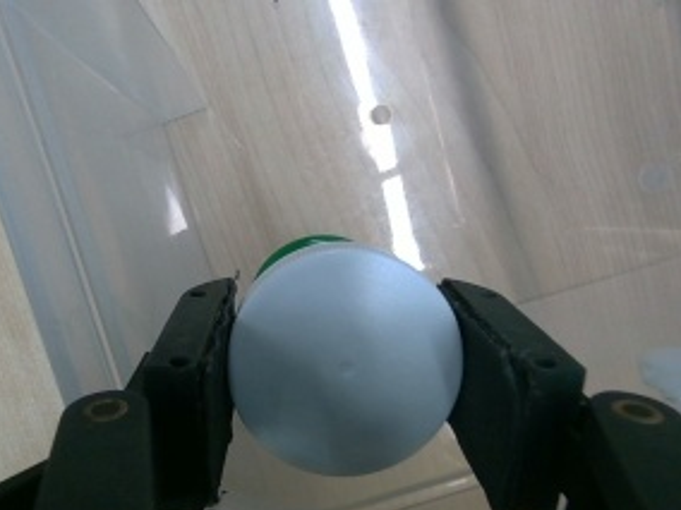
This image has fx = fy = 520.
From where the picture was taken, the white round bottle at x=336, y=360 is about 8.5 cm away.
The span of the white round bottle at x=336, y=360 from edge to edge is 3.8 cm.
